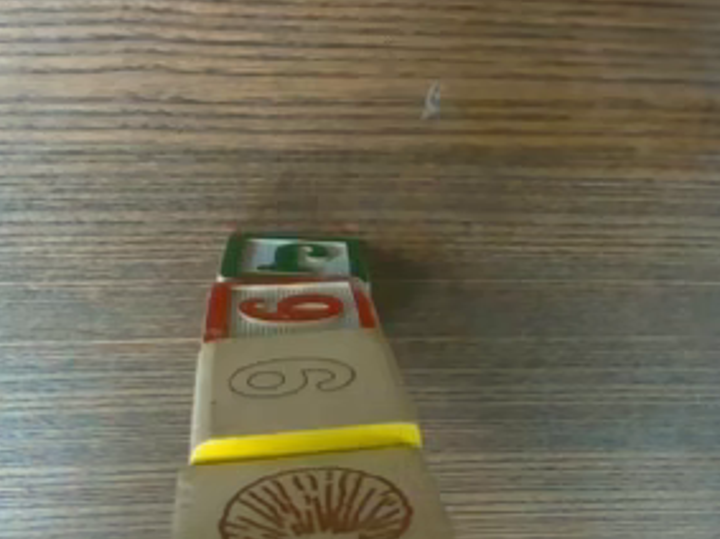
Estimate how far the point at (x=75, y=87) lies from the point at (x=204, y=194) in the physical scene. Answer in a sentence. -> I get 1.4 inches.
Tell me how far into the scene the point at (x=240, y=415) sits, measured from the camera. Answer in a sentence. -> It's roughly 4.2 inches from the lens.
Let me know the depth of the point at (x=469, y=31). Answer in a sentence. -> The point at (x=469, y=31) sits about 7.0 inches away.
